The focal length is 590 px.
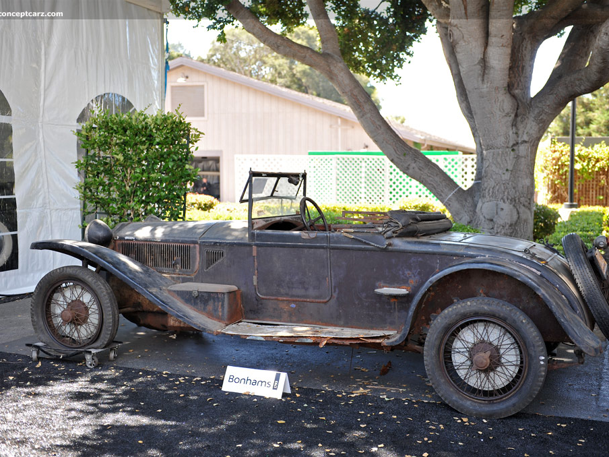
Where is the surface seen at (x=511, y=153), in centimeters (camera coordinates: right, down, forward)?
(298, -108, 848)

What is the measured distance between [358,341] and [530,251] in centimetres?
144

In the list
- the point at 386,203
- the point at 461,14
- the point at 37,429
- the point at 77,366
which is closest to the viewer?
the point at 37,429

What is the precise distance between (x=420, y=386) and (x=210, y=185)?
18.8m

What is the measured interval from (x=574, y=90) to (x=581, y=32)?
5.21 ft

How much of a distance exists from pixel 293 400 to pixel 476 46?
6.08 metres

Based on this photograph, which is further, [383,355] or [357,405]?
[383,355]

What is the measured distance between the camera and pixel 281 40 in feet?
29.9

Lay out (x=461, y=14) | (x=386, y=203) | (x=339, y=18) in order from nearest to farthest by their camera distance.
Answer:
(x=461, y=14)
(x=339, y=18)
(x=386, y=203)

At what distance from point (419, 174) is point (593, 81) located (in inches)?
108

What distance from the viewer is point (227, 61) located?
4463 centimetres

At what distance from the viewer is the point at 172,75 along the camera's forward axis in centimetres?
2260

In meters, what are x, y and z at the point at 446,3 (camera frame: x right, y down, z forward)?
(2.33, -3.69, 9.69)

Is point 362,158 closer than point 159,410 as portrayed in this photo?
No

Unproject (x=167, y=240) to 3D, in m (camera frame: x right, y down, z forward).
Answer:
(-1.22, 0.11, 5.30)

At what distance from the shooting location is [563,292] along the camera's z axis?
13.1 ft

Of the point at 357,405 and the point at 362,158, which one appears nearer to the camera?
the point at 357,405

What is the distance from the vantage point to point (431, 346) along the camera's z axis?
4.03 metres

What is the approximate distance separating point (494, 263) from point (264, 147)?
1821cm

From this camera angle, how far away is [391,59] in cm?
1104

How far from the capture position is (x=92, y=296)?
5.04m

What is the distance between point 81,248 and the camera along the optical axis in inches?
198

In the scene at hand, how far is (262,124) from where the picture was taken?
853 inches
